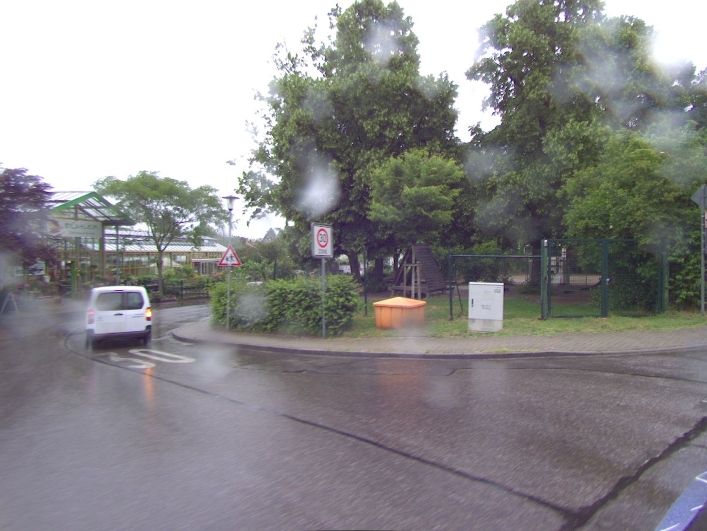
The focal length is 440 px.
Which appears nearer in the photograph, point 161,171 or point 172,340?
point 172,340

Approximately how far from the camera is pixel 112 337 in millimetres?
13017

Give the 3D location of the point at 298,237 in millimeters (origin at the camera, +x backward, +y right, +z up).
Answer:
(-20176, -2566, 1215)

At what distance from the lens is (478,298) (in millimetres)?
10470

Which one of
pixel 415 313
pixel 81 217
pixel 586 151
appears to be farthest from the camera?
pixel 81 217

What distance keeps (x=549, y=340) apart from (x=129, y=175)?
28.1 m

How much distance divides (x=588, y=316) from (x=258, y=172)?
2384 cm

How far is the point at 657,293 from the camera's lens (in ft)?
42.0

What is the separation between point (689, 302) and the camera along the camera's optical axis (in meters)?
11.7

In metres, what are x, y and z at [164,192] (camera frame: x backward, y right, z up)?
(-26.82, -11.58, 4.29)

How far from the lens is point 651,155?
12.7m

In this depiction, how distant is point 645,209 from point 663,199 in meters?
0.62

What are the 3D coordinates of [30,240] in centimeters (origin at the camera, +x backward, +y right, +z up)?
(-1935, -1419, 104)

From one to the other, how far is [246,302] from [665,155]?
46.2ft

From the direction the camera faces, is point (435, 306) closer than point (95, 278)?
Yes

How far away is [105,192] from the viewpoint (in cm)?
2709

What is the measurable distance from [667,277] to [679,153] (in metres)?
3.11

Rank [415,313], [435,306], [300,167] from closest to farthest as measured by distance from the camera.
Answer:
1. [415,313]
2. [435,306]
3. [300,167]

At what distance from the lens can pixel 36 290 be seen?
933 inches

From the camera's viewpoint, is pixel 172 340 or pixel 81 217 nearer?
pixel 172 340

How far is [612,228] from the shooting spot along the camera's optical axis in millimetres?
12997

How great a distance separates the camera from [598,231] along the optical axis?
13.0 metres

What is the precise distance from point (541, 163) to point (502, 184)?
2818 millimetres
